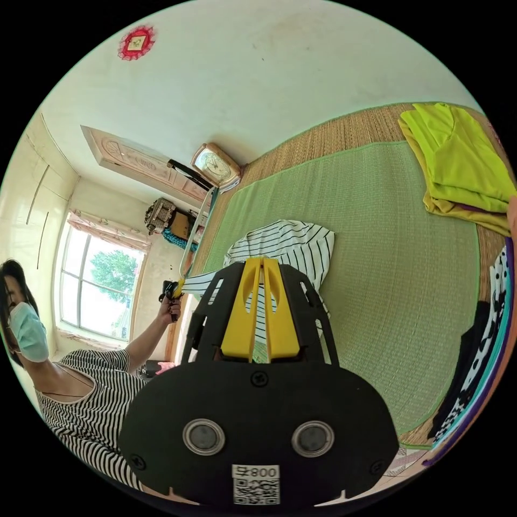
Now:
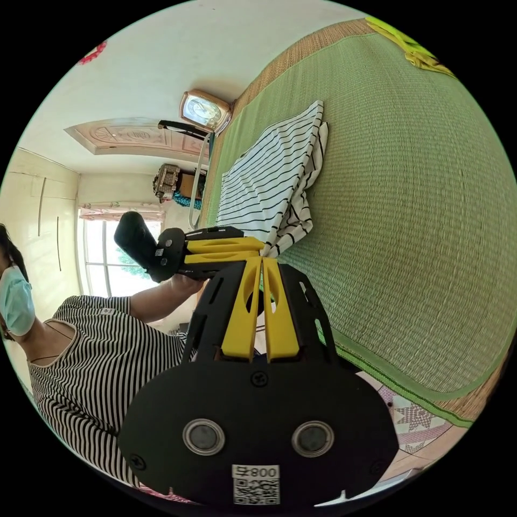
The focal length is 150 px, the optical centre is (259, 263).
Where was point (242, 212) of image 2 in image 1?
hidden
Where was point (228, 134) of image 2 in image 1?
[235, 199]
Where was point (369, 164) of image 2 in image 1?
[358, 307]
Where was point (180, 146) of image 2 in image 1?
[181, 186]
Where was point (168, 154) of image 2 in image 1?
[167, 190]
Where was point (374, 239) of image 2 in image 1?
[351, 356]
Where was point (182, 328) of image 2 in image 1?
[149, 365]
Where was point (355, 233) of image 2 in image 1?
[340, 350]
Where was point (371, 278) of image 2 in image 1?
hidden
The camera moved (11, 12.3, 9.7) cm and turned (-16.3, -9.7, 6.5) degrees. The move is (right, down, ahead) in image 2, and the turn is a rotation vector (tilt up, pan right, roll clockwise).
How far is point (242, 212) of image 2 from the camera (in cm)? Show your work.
Same point in image 1: hidden, so can't triangulate
Depth ≈ 42.6 cm
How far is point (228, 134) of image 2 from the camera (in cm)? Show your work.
Same point in image 1: (235, 199)
Lens distortion: too large to triangulate
Depth ≈ 68.2 cm
